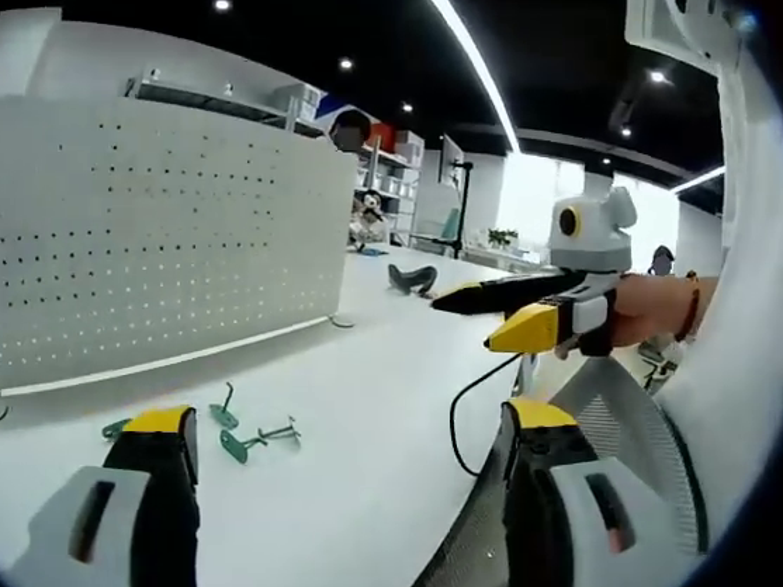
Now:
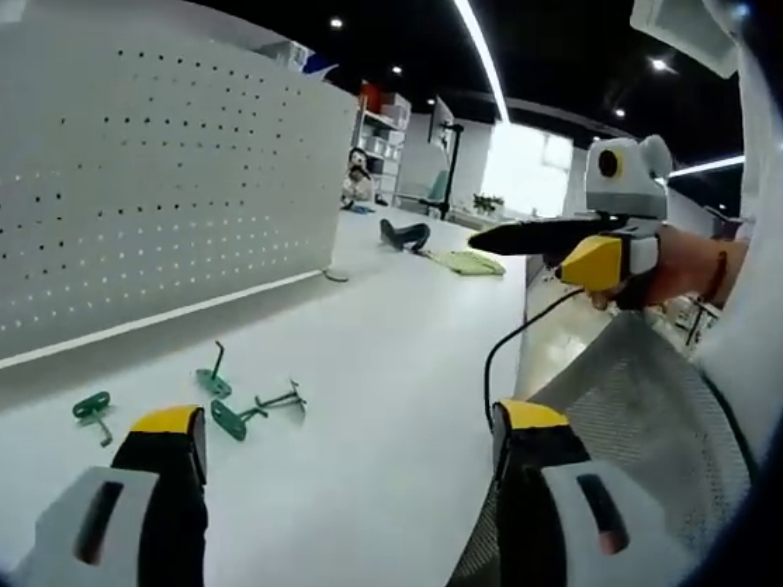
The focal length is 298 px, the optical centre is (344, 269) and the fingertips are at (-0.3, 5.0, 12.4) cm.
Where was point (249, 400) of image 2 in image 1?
[253, 431]
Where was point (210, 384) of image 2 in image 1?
[220, 417]
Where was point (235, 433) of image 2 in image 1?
[239, 458]
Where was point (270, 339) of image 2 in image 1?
[276, 380]
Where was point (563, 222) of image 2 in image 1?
[524, 280]
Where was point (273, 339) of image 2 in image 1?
[278, 380]
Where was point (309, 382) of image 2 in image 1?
[308, 419]
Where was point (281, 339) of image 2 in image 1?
[286, 380]
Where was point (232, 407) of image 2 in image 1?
[238, 437]
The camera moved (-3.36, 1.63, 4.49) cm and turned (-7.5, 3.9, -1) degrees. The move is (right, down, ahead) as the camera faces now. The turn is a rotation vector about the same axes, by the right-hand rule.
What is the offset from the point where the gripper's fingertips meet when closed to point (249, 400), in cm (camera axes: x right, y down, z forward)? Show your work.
In image 1: (253, 431)
Lens distortion: too large to triangulate
Depth by eye ~ 25.9 cm
Right of the camera ~ -9.2 cm
Down from the camera ~ 12.7 cm
From the fingertips = (right, down, depth) - fingertips = (-9.2, 12.7, 25.9) - (-0.3, 5.0, 12.4) = (-8.9, 7.7, 13.5) cm
Is that point where the fingertips would close? no
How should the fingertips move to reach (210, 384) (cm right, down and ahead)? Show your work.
In image 1: (220, 417)
Lens distortion: too large to triangulate
Depth by eye ~ 25.7 cm
Right of the camera ~ -13.3 cm
Down from the camera ~ 11.3 cm
From the fingertips = (right, down, depth) - fingertips = (-13.3, 11.3, 25.7) - (-0.3, 5.0, 12.4) = (-13.0, 6.3, 13.3) cm
Is that point where the fingertips would close? no
